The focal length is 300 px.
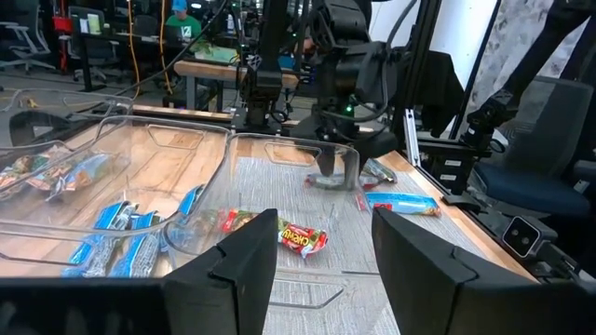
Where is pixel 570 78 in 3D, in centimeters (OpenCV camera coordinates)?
(176.7, -60.5, 195.4)

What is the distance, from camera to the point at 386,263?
91 mm

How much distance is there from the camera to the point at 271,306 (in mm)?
280

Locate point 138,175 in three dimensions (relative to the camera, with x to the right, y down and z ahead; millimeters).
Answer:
(-270, 7, 499)

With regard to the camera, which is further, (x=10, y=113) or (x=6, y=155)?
(x=10, y=113)

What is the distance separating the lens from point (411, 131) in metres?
0.727

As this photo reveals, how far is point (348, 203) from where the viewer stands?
19.16 inches

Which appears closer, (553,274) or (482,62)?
(553,274)

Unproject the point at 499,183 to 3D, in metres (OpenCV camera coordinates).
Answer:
(1.130, 0.073, 1.696)

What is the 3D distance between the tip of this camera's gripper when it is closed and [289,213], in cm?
32.8

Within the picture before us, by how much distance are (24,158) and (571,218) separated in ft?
7.663

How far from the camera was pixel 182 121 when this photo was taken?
0.804m

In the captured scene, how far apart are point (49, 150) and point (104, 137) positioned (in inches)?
4.10

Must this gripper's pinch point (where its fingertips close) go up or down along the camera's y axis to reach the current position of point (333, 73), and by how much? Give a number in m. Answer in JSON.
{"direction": "up", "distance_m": 0.157}

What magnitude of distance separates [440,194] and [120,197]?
54.3cm

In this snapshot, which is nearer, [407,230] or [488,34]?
[407,230]

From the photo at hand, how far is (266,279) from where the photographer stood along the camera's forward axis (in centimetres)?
8.6

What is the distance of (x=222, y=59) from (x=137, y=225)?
2.052m

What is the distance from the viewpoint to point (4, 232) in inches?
12.57

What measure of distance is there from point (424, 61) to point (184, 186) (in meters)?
0.596

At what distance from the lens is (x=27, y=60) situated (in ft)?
12.036

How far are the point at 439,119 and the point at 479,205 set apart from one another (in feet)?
7.497

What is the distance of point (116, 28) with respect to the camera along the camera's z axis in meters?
3.009

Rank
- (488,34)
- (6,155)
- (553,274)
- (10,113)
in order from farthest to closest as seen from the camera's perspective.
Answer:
(488,34) > (10,113) > (6,155) > (553,274)

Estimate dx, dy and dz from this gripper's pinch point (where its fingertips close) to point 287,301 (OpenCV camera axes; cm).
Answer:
(-2.3, 10.6, 17.7)

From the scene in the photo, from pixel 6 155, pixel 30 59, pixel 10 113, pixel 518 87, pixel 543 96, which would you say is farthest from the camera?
pixel 30 59

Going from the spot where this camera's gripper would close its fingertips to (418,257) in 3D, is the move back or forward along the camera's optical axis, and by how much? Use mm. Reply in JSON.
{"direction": "back", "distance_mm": 38}
